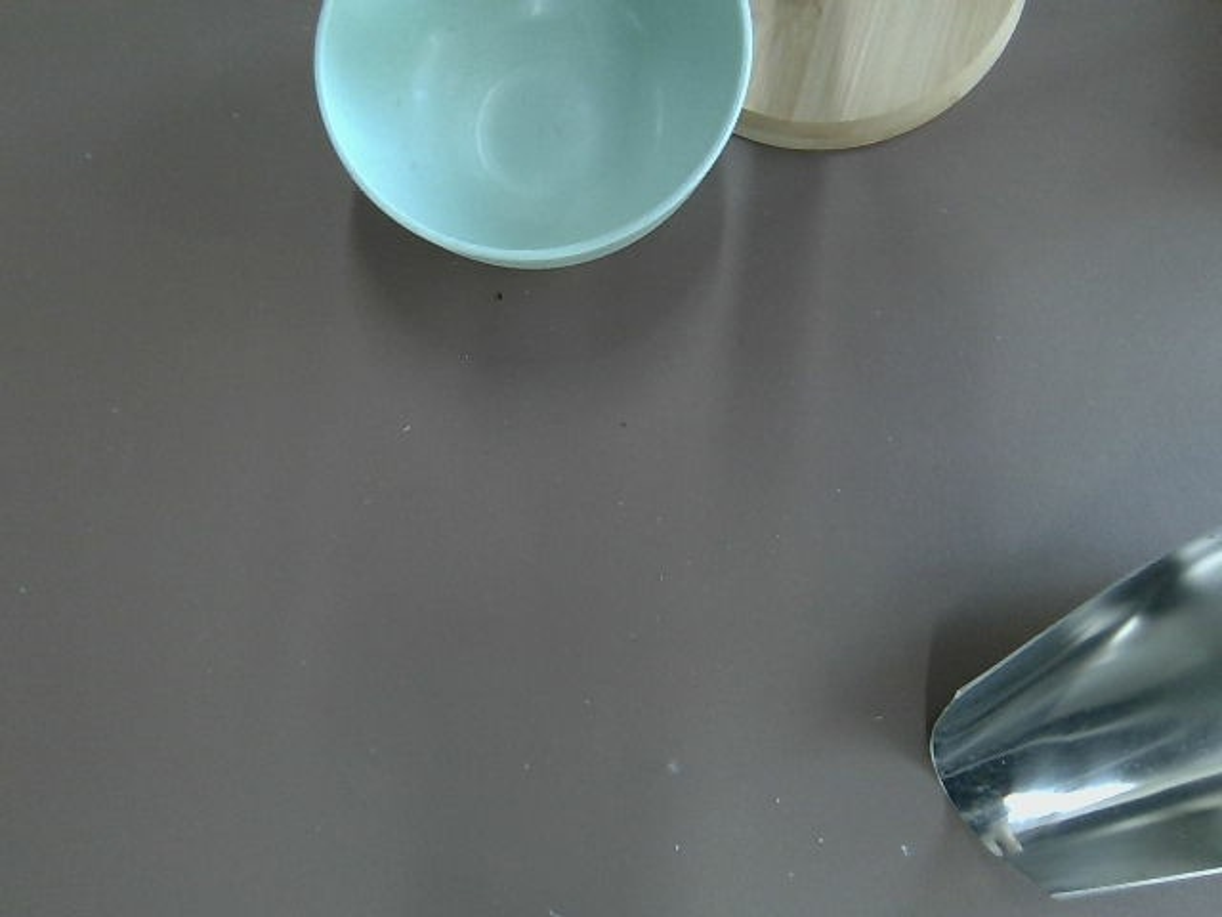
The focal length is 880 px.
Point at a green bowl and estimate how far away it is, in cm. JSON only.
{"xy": [529, 115], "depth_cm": 32.2}
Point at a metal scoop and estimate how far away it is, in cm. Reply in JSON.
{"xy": [1098, 767], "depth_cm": 27.0}
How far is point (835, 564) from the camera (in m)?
0.303
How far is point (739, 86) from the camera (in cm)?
27.0
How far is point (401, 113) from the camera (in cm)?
30.6
